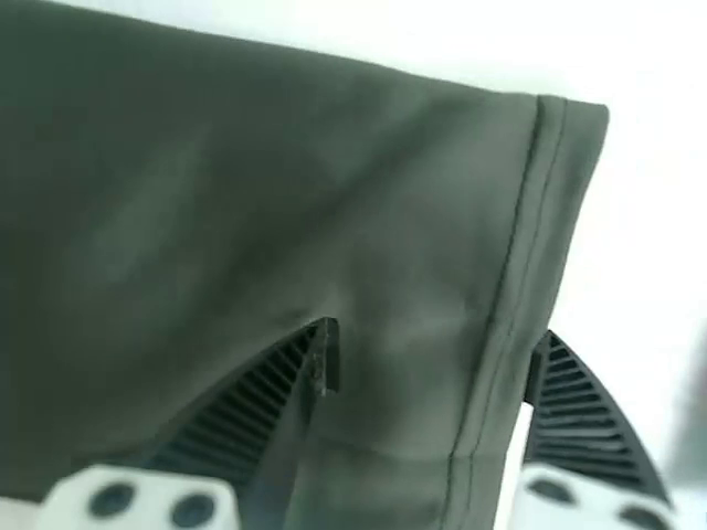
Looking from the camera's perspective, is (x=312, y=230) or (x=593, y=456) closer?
(x=593, y=456)

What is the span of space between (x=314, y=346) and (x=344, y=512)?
0.207 feet

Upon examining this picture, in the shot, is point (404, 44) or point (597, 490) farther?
point (404, 44)

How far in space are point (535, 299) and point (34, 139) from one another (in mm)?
144

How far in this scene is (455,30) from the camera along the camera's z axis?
136 mm

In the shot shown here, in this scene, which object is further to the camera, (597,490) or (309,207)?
(309,207)

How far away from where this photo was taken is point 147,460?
8.2 cm

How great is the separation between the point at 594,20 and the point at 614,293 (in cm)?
7.8

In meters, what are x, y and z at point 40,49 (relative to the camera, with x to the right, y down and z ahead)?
(-0.086, -0.057, 0.131)

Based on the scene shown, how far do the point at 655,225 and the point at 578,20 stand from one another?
0.206 ft

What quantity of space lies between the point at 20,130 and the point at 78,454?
9.4 centimetres

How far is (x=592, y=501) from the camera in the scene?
74 millimetres

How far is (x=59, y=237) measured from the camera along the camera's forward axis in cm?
13.7

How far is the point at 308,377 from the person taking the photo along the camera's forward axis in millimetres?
112

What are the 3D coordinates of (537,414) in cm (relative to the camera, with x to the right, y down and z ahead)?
(3.2, 2.8, 9.3)

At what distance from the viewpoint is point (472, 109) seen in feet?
0.446

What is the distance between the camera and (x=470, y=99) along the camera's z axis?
13.6cm

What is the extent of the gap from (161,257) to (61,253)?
2.6cm

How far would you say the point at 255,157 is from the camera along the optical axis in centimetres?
13.9

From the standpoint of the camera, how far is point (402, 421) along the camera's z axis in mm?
146

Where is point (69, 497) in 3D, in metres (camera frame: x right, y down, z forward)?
(-0.042, 0.033, 0.070)
